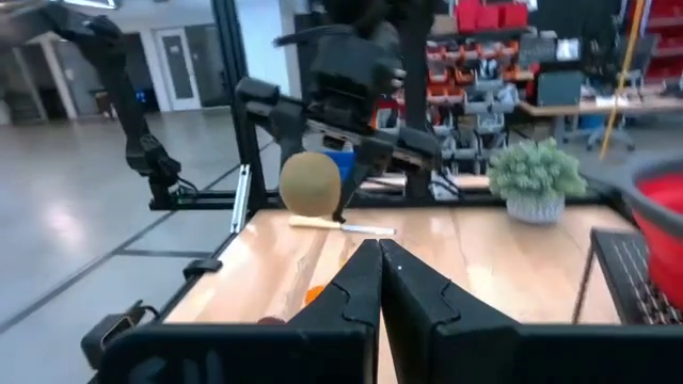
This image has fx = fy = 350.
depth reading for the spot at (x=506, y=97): 2.10m
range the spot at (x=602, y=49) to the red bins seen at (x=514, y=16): 3.14m
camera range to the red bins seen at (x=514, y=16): 2.00m
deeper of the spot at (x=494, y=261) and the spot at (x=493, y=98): the spot at (x=493, y=98)
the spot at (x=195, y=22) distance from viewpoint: 4.70m
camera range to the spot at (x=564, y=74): 1.97m
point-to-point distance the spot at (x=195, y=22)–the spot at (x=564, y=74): 4.59m
